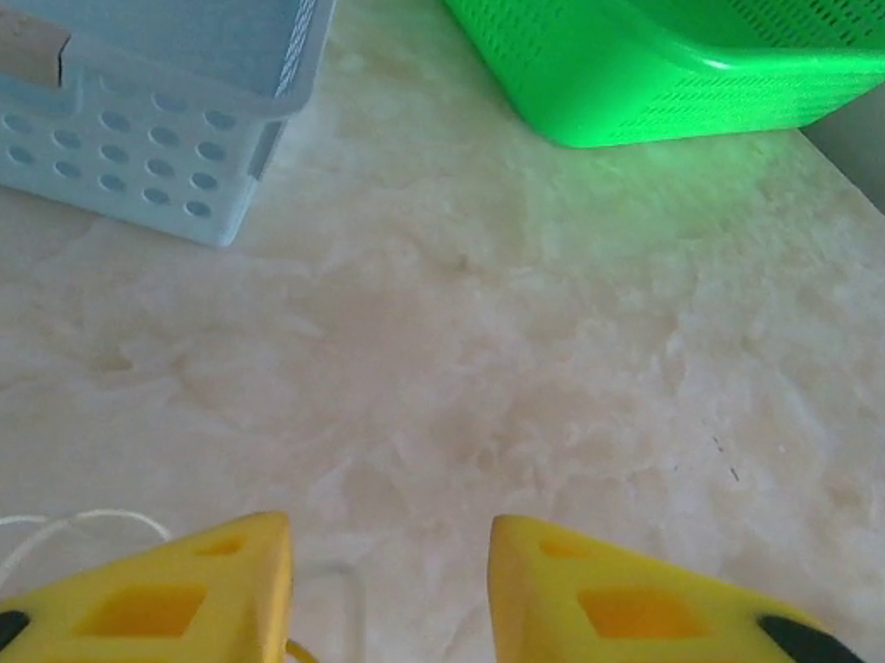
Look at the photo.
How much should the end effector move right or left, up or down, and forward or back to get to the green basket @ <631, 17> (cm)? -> Go 10 centimeters right, 6 centimeters up and 23 centimeters forward.
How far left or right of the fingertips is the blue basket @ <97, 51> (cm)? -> Estimate: 8 centimeters left.
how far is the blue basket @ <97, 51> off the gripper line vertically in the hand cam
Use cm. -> Move 6 centimeters up.
